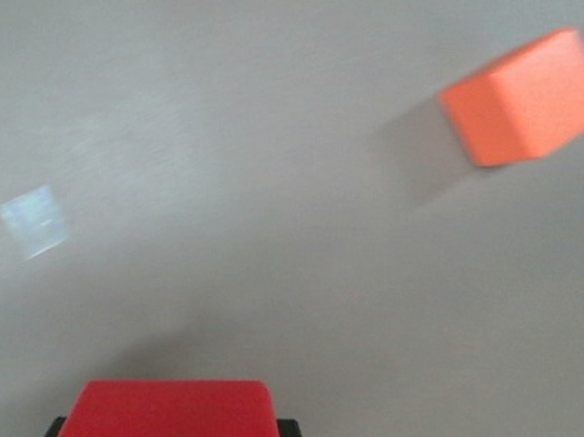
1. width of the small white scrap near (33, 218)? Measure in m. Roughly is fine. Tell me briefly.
Looks like 0.03 meters.
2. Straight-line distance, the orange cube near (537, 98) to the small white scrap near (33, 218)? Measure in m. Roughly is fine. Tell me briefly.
About 0.26 meters, straight-line.
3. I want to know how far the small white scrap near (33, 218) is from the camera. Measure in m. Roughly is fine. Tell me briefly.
Roughly 0.29 meters.
